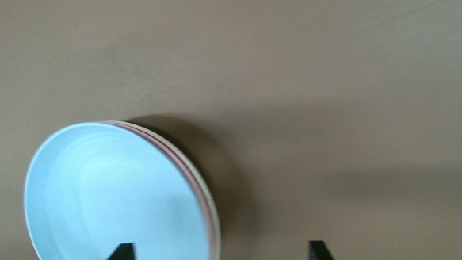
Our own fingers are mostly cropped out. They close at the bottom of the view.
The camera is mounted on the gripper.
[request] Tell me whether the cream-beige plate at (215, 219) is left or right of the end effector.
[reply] left
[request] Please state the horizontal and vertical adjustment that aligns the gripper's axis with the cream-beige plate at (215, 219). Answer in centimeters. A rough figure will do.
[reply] 1 left and 2 down
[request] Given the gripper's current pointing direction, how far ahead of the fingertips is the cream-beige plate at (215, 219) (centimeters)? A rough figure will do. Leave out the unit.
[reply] 10
